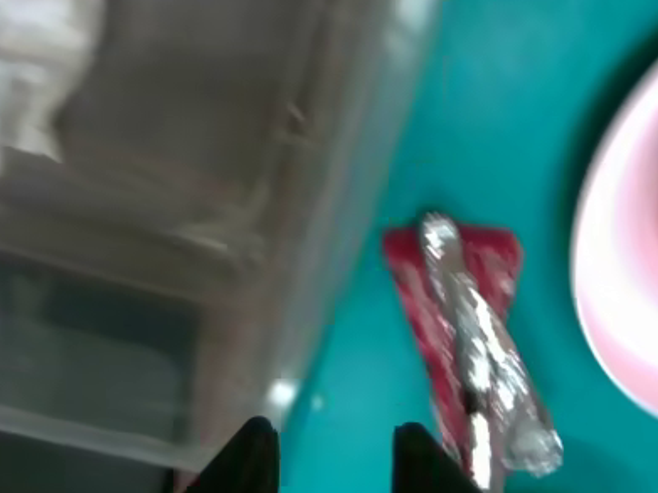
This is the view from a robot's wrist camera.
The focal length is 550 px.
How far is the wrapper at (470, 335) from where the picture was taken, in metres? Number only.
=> 0.200
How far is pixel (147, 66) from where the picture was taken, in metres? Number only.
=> 0.193
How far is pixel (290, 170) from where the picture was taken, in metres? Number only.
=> 0.204
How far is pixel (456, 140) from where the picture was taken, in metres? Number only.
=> 0.204
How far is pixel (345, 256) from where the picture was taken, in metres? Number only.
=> 0.220
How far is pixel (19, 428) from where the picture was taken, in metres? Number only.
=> 0.257
